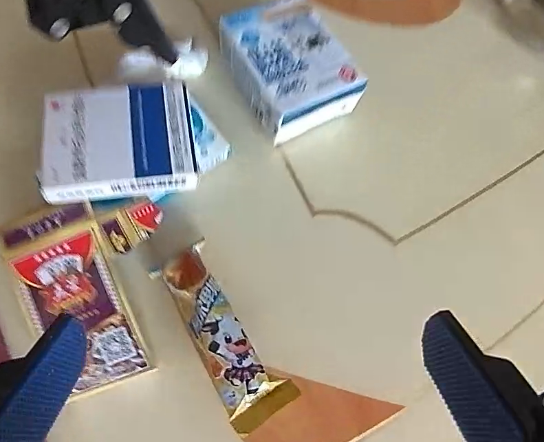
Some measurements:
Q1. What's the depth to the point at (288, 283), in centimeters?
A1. 25.4 centimeters.

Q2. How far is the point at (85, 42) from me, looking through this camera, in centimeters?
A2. 28.0 centimeters.

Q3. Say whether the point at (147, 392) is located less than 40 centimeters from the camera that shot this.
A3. Yes.

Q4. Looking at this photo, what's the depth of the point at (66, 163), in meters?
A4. 0.200 meters.

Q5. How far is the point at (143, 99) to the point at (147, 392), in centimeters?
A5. 17.0 centimeters.

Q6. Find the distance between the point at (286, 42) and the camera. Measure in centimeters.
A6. 24.9 centimeters.

